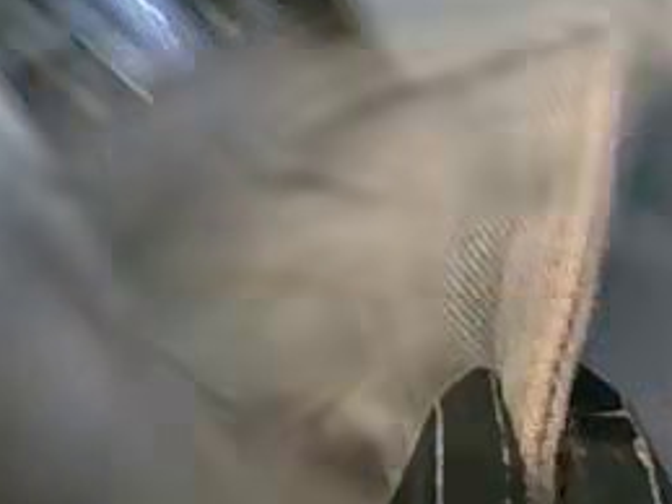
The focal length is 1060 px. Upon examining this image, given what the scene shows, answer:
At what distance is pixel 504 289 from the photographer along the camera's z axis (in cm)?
10.4

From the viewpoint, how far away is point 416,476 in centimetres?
8.4

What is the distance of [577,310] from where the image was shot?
0.099m

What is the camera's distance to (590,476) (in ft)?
0.265
